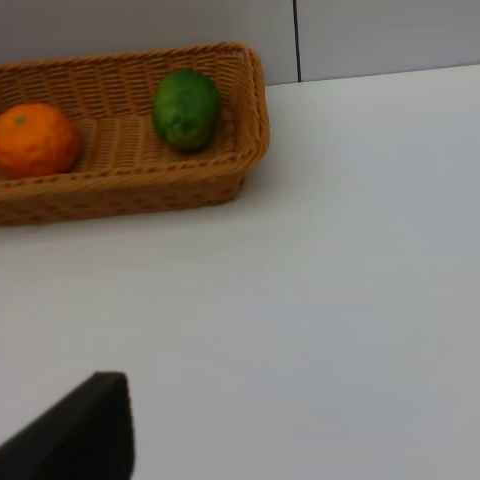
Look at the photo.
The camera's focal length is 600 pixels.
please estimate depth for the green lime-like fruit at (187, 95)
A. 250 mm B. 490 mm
B
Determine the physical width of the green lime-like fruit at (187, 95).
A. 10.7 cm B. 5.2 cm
B
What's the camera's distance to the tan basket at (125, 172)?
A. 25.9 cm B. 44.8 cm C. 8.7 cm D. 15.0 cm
B
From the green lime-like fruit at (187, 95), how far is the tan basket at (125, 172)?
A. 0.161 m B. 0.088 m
B
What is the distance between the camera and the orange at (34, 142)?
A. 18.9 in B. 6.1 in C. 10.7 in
A
